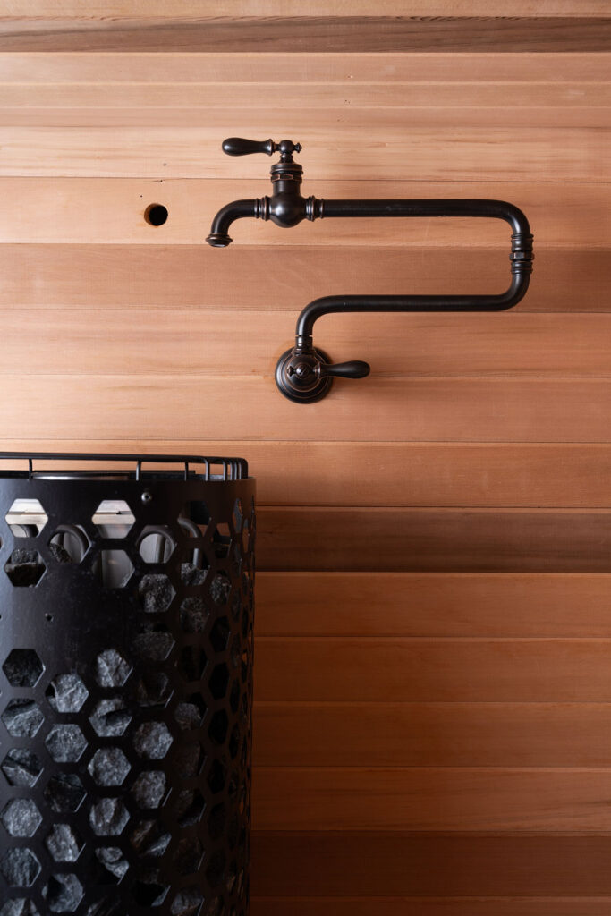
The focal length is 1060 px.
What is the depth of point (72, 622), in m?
0.936
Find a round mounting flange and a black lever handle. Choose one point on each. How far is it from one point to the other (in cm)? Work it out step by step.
Round mounting flange: pixel (302, 376), depth ~ 124.2 cm
Black lever handle: pixel (258, 147), depth ~ 117.8 cm
Offset across the image ~ 25.3 cm
Depth offset = 124.2 - 117.8 = 6.4 cm
Total distance = sqrt(offset across the image**2 + depth offset**2) = sqrt(25.3**2 + 6.4**2) = 26.1 cm
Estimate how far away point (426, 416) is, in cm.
129.6
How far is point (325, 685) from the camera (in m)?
1.269
